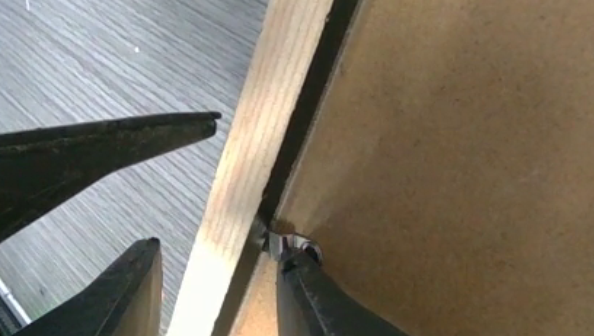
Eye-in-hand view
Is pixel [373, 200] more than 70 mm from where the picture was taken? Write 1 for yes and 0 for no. 1
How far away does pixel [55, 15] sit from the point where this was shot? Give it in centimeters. It's roughly 22.6 cm from the lens.
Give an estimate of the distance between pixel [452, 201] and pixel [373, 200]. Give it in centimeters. 1.8 cm
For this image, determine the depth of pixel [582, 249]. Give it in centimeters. Its depth is about 10.5 cm.
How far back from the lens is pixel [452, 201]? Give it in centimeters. I'd say 12.0 cm.
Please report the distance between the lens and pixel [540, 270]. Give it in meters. It's 0.111 m away.
